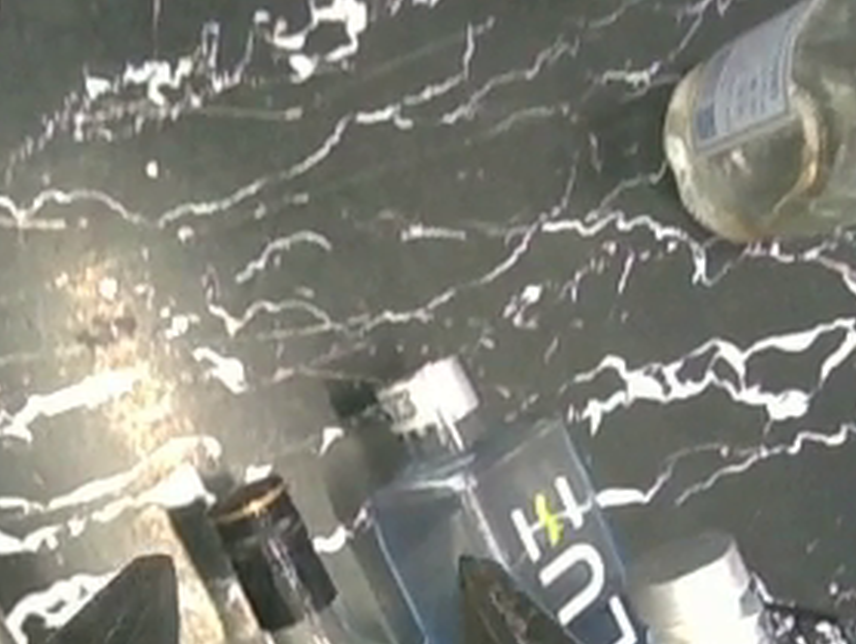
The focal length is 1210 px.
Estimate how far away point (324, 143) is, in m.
0.48
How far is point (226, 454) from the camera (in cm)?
46.8
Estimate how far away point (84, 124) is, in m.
0.46
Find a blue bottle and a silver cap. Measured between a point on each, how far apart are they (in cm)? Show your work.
Blue bottle: at (503, 494), depth ≈ 41.3 cm
Silver cap: at (435, 399), depth ≈ 42.0 cm
Gap in the image plane ≈ 4.0 cm
Depth gap = 42.0 − 41.3 = 0.7 cm
Straight-line distance = √(gap in the image plane² + depth gap²) = √(4.0² + 0.7²) = 4.1 cm
